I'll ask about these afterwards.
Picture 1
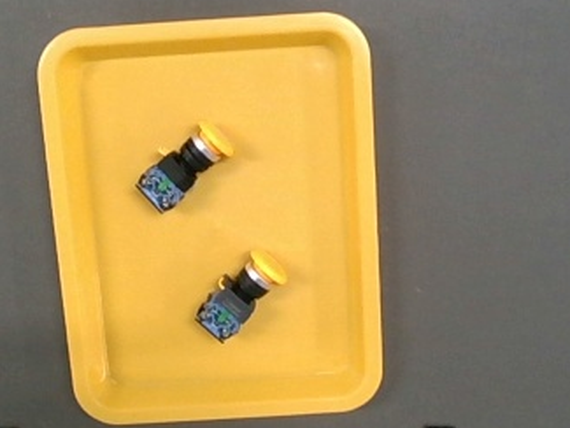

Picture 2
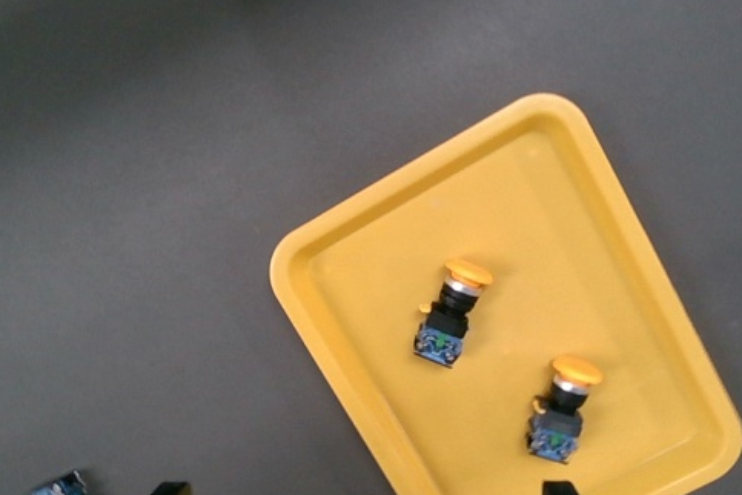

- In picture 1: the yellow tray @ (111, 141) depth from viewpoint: 57.6 centimetres
